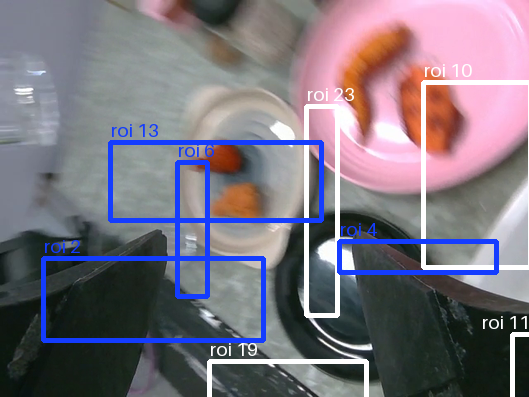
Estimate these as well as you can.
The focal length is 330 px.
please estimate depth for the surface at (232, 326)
374 millimetres.
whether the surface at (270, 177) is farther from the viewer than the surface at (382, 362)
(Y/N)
Y.
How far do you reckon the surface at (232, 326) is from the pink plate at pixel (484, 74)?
345 millimetres.
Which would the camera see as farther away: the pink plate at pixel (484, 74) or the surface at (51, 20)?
The surface at (51, 20).
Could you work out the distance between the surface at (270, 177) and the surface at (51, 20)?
542 millimetres.
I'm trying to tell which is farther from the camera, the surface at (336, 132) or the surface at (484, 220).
The surface at (336, 132).
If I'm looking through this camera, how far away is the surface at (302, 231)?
312 millimetres.
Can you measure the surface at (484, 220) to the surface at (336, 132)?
145 millimetres.
